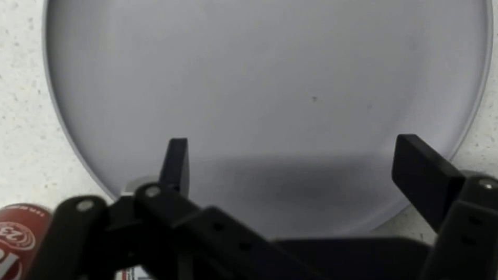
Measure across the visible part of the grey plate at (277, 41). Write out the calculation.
Real size ≈ 26.5 cm
Opposite edges: (49, 80), (484, 80)
Size in the image = 484 - 49 = 435 px
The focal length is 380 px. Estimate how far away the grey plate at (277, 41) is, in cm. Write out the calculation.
Depth = focal length · real size / size in the image = 380 · 26.5 / 435 = 23.1 cm
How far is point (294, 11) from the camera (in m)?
0.236
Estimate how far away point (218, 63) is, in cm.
23.9
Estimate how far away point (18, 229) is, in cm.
21.9
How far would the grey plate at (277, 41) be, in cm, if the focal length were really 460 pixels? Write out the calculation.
Depth = focal length · real size / size in the image = 460 · 26.5 / 435 = 28.0 cm
